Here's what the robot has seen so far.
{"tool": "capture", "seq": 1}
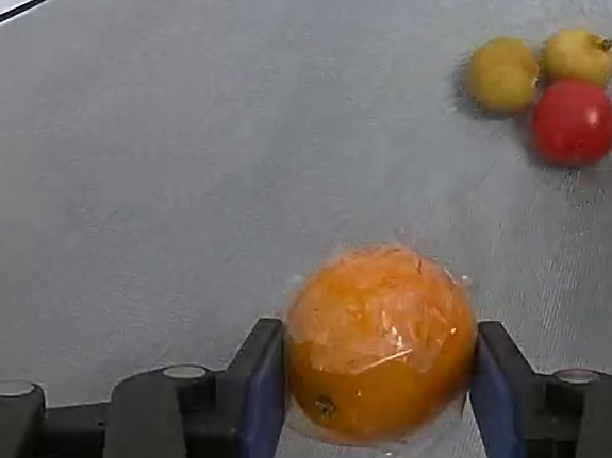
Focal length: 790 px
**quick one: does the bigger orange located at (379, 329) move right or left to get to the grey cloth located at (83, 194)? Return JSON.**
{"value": "left"}

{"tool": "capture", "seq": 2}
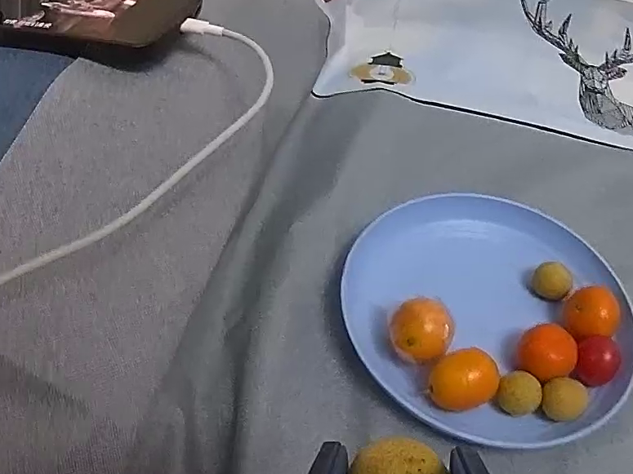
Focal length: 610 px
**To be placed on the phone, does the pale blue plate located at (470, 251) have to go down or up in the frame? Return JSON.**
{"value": "up"}

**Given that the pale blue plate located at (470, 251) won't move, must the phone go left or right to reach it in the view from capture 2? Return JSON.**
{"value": "right"}

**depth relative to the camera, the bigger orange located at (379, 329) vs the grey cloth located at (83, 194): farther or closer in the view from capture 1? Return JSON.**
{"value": "closer"}

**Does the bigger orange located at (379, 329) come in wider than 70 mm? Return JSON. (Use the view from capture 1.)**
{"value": false}

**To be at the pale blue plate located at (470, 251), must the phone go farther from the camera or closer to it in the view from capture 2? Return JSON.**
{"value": "farther"}

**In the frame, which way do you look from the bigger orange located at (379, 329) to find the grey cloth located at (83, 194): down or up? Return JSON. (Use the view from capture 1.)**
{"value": "up"}

